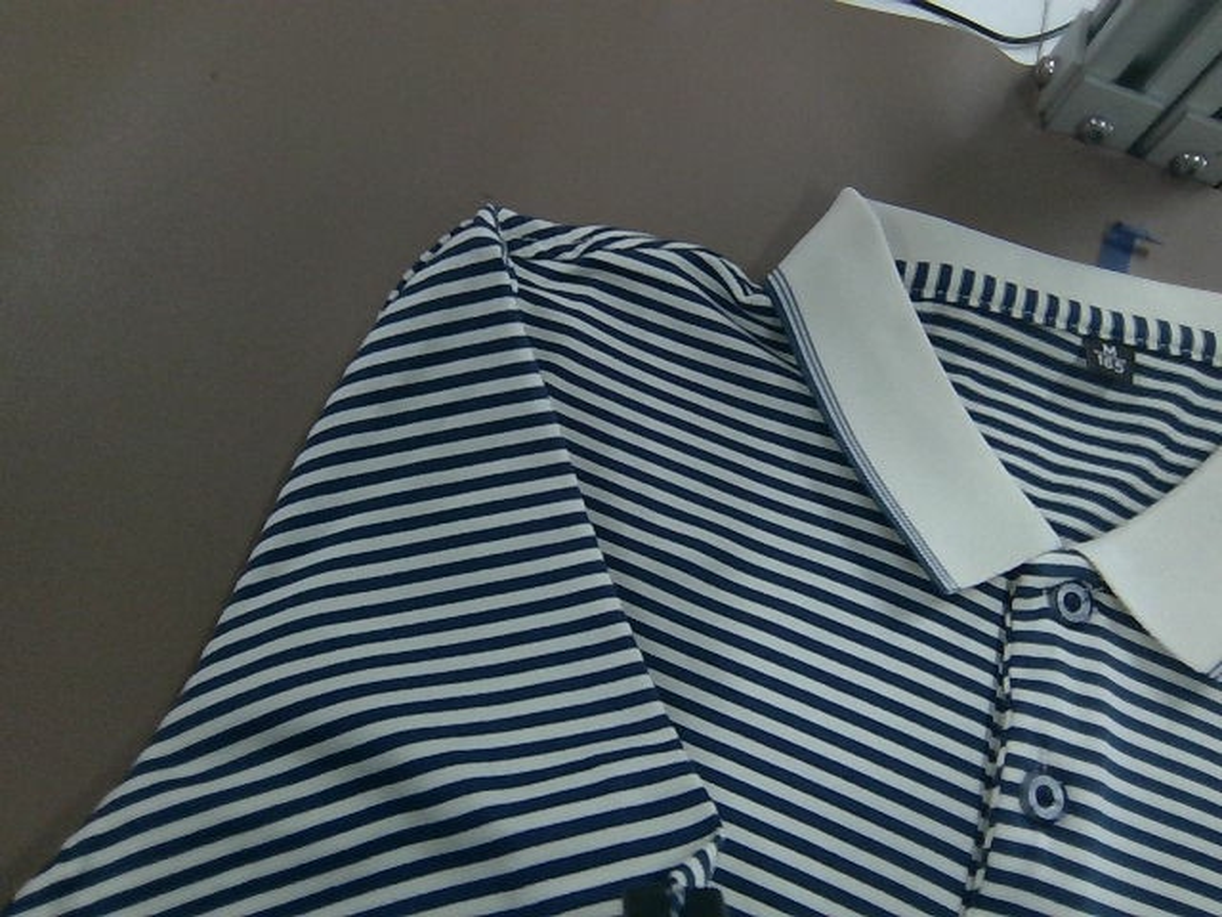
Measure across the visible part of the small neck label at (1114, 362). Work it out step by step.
True span ≈ 1.4 cm
Opposite edges: (1085, 356), (1132, 367)
Span in pixels = √((1132 - 1085)² + (367 - 356)²) = 48 px
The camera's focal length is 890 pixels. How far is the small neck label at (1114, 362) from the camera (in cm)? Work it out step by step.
Depth = focal length × true span / span in pixels = 890 × 1.4 / 48 = 26.0 cm
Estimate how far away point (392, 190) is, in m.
0.256
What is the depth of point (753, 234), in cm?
26.6
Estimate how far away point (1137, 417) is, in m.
0.253
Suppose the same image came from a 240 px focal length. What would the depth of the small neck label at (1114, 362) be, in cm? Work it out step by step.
Depth = focal length × true span / span in pixels = 240 × 1.4 / 48 = 7.0 cm
